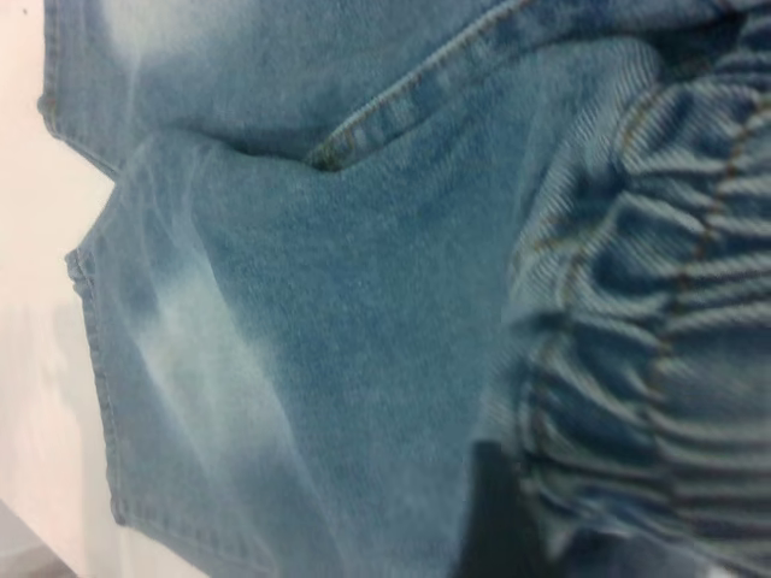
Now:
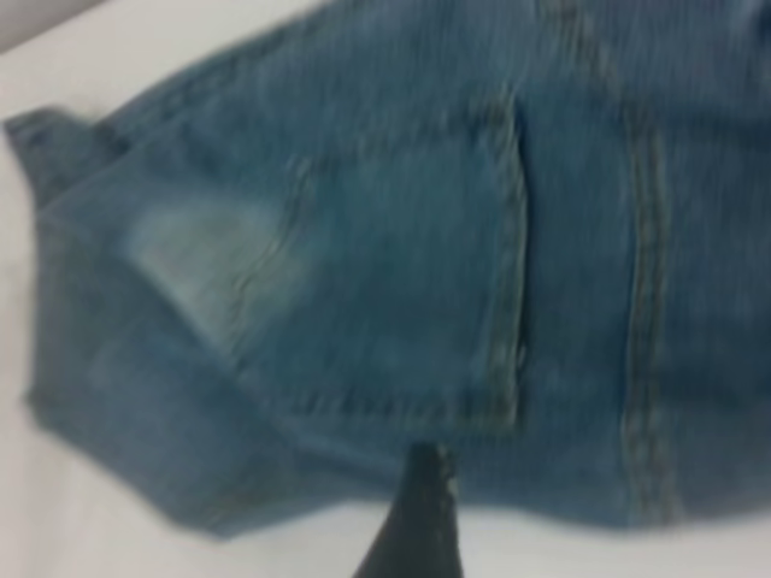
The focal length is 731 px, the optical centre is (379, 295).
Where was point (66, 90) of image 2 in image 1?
out of view
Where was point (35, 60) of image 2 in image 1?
out of view
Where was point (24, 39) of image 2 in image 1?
out of view
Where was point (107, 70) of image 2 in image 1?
out of view
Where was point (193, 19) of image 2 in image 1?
out of view
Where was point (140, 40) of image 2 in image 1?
out of view
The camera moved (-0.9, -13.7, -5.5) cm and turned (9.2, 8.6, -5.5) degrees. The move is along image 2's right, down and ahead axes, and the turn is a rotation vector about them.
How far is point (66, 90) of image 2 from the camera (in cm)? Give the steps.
In image 1: out of view, so can't triangulate
Depth by eye ~ 52.2 cm
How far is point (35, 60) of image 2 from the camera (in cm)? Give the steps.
In image 1: out of view, so can't triangulate
Depth by eye ~ 55.7 cm
